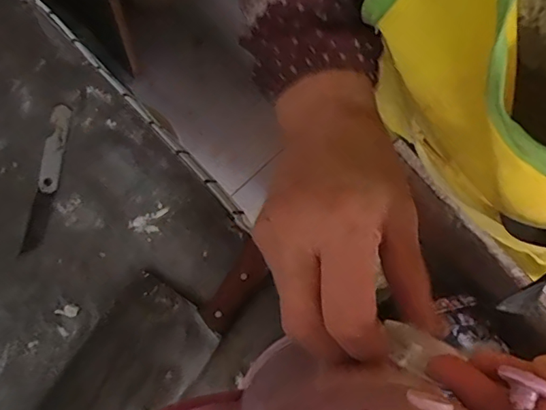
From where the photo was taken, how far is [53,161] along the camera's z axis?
1.601 feet

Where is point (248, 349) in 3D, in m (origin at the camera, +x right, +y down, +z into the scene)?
(-0.022, 0.134, 0.465)

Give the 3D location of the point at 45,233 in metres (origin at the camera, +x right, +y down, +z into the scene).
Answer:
(-0.217, 0.027, 0.480)

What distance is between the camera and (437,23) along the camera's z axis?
217 millimetres

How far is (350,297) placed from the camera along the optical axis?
0.217 m

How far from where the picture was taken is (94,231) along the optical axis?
0.481 m

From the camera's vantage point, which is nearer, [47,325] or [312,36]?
[312,36]

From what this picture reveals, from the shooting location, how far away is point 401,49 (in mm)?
249

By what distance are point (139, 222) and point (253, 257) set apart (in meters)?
0.118

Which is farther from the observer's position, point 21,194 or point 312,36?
point 21,194

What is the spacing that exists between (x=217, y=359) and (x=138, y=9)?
1075 millimetres

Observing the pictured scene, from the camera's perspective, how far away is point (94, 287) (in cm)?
46.8

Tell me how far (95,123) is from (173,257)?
0.509ft

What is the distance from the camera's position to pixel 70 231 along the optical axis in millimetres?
479

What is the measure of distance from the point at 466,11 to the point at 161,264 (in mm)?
352

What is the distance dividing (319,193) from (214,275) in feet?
0.873

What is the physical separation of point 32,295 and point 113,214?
103mm

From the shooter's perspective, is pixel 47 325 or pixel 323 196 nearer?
pixel 323 196

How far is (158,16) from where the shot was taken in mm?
1358

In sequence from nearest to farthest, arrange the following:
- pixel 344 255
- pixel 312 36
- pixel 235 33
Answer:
pixel 344 255
pixel 312 36
pixel 235 33

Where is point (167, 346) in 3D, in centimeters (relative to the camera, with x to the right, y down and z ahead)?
(-9.4, 12.5, 44.6)

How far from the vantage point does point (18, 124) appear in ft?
1.644

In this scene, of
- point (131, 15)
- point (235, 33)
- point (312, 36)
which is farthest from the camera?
point (235, 33)
